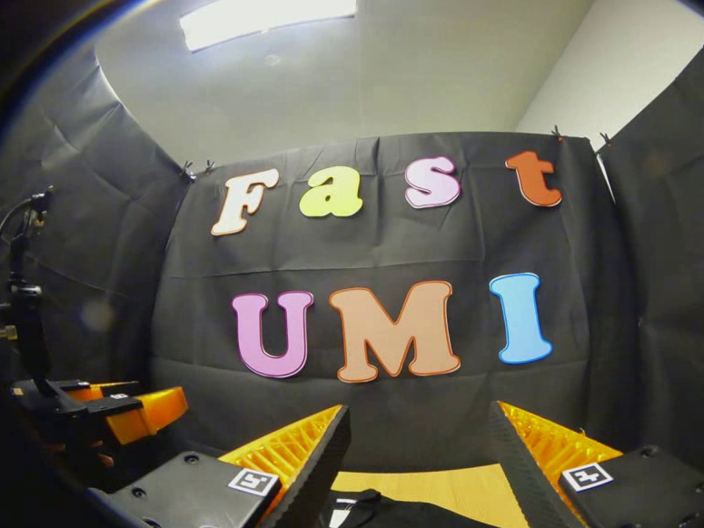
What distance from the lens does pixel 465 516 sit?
34.1 centimetres

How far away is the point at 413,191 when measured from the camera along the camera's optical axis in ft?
3.329

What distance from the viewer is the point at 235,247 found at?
1043mm

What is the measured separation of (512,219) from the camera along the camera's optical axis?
88.1 cm

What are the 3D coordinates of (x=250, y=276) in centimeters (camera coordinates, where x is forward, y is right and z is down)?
(97.6, -34.7, 4.0)

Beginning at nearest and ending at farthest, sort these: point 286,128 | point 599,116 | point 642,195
point 642,195
point 599,116
point 286,128

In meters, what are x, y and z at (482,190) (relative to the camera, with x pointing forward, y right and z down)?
(0.951, 0.443, -0.306)

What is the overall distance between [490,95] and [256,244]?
2119 millimetres

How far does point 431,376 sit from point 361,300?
0.315m

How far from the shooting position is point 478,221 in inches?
35.53

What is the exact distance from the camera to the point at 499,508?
1.120 ft

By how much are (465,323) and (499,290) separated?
0.153 metres

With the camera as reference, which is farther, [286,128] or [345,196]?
[286,128]

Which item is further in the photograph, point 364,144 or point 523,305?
point 364,144

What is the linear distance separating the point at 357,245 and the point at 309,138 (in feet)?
6.200

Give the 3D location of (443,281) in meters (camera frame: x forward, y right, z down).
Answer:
(0.841, 0.267, 0.054)

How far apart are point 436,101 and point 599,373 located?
2280 millimetres

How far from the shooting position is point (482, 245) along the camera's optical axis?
2.836 ft

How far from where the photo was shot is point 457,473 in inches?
22.06

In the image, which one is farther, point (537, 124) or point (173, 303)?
point (537, 124)

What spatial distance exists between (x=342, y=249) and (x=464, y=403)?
0.638 m

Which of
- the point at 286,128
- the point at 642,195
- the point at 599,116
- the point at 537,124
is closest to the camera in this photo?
the point at 642,195

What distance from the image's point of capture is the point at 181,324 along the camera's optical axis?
3.138 ft
